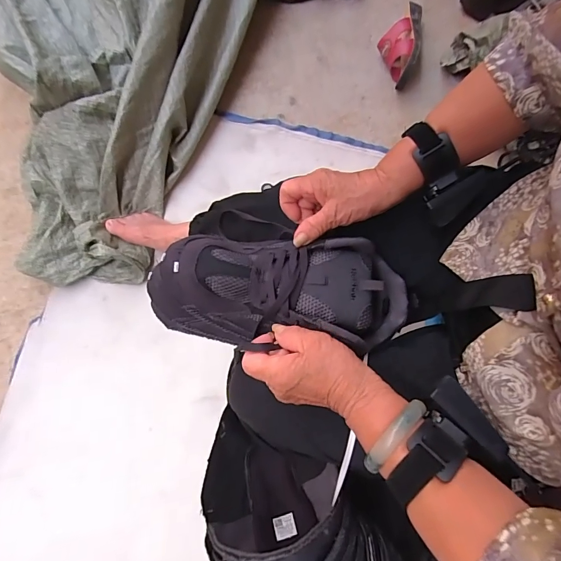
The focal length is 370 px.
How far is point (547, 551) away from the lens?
20.9 cm

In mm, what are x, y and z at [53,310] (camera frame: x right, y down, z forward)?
(-464, 58, 809)

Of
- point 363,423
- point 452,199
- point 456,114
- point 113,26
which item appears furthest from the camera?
point 113,26

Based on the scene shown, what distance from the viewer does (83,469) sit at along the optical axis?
2.414ft

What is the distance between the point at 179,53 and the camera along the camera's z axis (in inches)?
30.12

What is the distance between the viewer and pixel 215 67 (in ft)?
2.651

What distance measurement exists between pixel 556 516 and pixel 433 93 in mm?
924

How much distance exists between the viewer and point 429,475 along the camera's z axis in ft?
0.828

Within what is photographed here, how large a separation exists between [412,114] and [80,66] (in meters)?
0.732

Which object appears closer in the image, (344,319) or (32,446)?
(344,319)

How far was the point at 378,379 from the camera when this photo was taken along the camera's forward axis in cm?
30.1

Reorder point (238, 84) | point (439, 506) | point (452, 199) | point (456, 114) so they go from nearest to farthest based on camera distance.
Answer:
point (439, 506)
point (456, 114)
point (452, 199)
point (238, 84)

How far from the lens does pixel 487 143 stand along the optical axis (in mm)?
327

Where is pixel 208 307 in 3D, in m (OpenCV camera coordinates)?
(-0.074, 0.027, 0.400)

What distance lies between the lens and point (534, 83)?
0.931 ft

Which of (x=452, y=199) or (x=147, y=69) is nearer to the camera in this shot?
(x=452, y=199)

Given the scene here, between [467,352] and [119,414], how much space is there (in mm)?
664

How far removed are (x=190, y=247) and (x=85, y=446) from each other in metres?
0.560

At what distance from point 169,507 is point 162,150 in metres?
0.698

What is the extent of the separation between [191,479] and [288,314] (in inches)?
21.05

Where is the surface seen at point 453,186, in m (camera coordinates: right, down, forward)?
(0.174, -0.095, 0.351)

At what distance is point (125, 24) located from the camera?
2.495 ft
